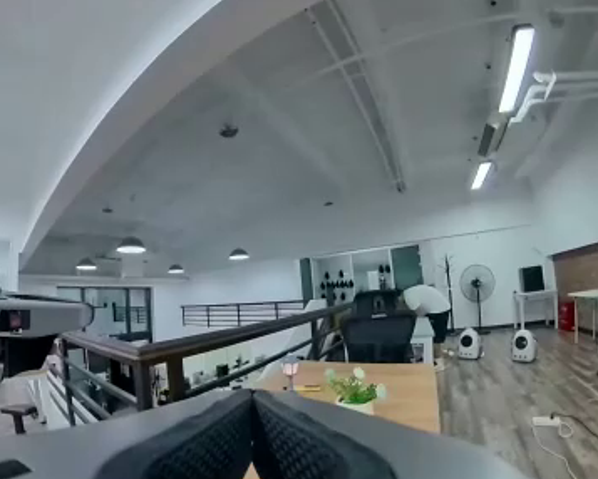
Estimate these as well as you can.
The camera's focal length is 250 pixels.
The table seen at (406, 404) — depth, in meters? The camera is 0.754 meters from the table seen at (406, 404).
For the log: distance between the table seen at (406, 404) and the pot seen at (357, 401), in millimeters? It's about 228 millimeters.
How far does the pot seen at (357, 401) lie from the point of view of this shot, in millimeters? About 675 millimeters from the camera.
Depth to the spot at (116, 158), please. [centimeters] The depth is 313.3 centimeters.
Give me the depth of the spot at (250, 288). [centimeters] About 590.4 centimeters from the camera.
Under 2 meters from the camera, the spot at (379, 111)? No.
